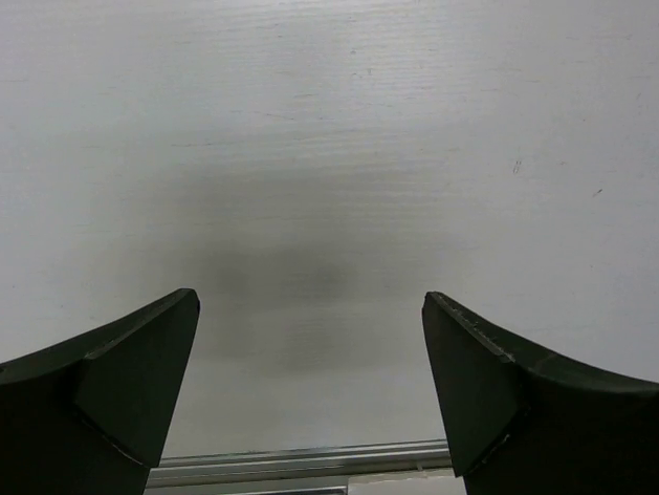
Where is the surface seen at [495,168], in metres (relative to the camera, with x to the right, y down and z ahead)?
(0.090, -0.043, 0.226)

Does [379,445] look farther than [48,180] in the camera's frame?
Yes

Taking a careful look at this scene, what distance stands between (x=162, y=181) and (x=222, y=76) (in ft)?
0.21

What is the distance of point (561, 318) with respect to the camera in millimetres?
267

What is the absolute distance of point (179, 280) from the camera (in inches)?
9.38

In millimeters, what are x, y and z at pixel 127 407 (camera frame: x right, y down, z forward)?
(-49, 39, 98)

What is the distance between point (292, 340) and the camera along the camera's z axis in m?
0.26

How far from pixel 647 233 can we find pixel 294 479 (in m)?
0.29

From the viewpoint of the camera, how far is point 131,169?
0.696 feet

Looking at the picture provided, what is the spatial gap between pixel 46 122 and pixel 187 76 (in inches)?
2.94

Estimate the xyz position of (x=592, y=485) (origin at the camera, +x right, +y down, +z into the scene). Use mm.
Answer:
(39, 35, 60)

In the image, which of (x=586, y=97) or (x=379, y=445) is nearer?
(x=586, y=97)

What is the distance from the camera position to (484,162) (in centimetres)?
22.4

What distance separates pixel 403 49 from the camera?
20.0 cm

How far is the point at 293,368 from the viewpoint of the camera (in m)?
0.27

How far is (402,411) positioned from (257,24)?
0.25 metres

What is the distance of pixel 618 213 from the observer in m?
0.24

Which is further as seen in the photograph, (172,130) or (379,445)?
(379,445)

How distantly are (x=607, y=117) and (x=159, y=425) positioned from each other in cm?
25.2

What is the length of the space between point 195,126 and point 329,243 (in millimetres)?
94

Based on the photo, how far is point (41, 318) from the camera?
0.24 meters
